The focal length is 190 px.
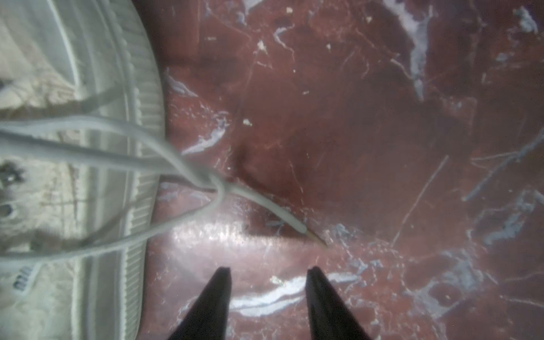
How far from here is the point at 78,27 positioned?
0.07 m

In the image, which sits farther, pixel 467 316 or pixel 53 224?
pixel 467 316

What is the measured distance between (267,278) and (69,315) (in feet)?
0.34

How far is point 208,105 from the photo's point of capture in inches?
4.52

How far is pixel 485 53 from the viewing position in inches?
4.03

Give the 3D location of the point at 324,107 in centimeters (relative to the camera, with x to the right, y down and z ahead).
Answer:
(3.3, -3.3, 11.1)

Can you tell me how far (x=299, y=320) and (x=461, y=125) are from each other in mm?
154

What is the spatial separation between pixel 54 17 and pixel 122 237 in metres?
0.09

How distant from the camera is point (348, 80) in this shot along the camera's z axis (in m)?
0.11

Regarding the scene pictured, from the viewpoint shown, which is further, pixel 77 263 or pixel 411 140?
pixel 411 140

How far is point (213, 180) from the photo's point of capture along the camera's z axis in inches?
4.82

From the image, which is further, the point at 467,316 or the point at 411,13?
the point at 467,316

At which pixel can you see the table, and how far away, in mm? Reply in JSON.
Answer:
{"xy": [205, 232], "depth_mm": 129}

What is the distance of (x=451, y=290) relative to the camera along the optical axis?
0.13 meters

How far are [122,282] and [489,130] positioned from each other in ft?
0.76

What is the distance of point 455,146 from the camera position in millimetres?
111

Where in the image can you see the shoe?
[37,73]

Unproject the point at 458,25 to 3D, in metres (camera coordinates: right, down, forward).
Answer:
(0.101, -0.070, 0.101)

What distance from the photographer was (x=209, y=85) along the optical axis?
11.3 centimetres
